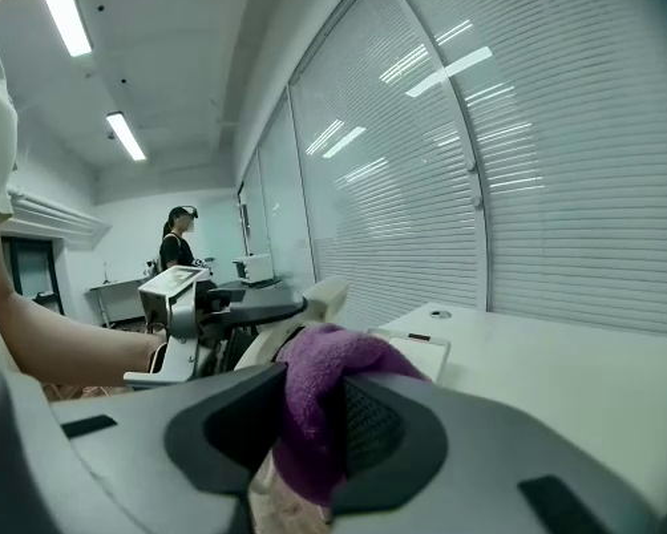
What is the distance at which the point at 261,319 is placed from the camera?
177 millimetres

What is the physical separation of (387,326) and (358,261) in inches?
20.87

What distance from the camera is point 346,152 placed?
0.958 metres

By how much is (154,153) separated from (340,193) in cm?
439.8

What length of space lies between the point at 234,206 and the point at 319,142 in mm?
3343

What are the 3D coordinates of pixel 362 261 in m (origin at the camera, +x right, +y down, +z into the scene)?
(0.146, -0.030, 1.027)

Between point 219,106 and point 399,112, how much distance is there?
312.9 cm

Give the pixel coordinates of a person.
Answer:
(174, 238)

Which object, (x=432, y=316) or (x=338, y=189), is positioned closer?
(x=432, y=316)

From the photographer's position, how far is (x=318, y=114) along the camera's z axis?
1077 millimetres

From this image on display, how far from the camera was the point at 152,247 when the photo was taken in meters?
2.919

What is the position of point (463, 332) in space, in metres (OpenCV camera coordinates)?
(0.331, 0.165, 0.464)

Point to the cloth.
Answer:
(320, 395)

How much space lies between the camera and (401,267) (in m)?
0.825

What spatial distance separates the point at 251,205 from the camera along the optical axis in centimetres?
282.0

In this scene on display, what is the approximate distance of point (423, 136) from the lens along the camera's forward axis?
61.2 centimetres

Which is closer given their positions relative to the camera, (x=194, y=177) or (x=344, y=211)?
(x=344, y=211)

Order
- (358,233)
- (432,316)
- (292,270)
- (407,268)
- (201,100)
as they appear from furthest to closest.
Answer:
(201,100)
(292,270)
(358,233)
(407,268)
(432,316)

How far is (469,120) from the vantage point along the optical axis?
474mm
